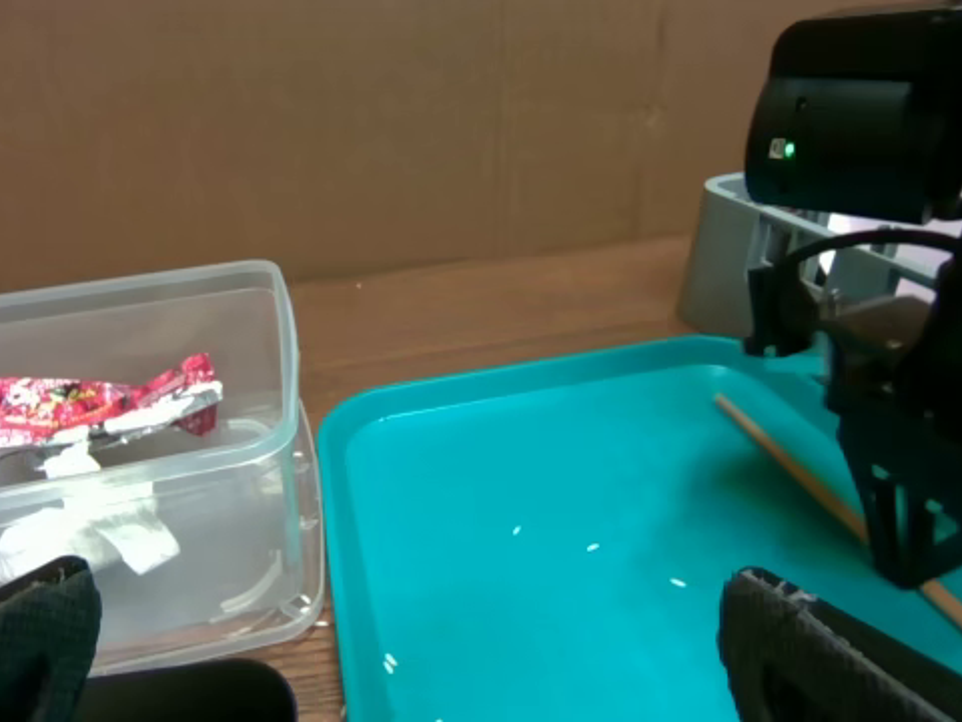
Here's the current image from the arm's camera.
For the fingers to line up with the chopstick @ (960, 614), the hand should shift 9 inches to the right.
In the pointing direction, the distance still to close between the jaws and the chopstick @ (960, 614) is 5 inches.
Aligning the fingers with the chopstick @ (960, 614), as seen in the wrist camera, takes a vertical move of 6 inches down.
